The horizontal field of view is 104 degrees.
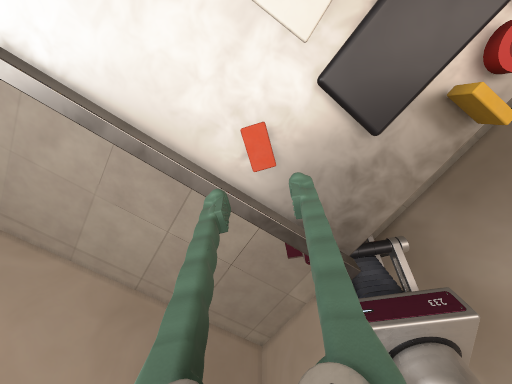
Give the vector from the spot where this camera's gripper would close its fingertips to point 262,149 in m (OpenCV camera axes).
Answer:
(0.010, -0.086, 0.221)

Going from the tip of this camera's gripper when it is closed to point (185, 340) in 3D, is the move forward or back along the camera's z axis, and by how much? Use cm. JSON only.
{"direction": "back", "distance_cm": 11.3}

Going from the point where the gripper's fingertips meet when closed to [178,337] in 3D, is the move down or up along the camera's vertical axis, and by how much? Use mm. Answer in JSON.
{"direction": "down", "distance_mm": 42}

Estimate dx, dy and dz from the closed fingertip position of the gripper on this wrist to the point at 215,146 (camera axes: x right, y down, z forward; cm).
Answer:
(-8.5, -9.6, 23.9)

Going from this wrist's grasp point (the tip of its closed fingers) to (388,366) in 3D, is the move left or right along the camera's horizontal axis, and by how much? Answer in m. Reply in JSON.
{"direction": "right", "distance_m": 0.027}

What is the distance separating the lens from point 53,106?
34.9 centimetres

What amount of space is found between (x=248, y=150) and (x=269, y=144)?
4.3cm

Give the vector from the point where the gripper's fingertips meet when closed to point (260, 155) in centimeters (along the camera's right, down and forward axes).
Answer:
(0.6, -7.5, 22.5)

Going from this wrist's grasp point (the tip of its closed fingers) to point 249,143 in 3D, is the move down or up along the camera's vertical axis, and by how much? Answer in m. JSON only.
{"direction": "up", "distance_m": 0.097}

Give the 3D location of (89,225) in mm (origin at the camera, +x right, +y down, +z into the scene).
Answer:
(-1235, 248, 1496)

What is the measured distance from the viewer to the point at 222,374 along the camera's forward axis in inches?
62.47

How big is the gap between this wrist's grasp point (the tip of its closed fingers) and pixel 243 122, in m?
0.261

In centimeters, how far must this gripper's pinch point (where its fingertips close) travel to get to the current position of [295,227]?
30.3

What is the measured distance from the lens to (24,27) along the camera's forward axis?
1.132 ft

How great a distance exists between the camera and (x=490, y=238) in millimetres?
920

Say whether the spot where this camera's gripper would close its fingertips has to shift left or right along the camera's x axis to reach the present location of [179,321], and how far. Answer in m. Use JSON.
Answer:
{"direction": "left", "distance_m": 0.028}

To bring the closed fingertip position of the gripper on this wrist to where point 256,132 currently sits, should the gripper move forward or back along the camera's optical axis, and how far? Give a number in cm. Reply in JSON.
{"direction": "forward", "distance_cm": 20.9}

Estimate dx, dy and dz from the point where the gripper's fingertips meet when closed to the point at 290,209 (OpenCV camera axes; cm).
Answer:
(7.6, 3.7, 28.8)

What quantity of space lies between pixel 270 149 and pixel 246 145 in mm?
47

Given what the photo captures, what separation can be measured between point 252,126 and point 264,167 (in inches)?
3.24
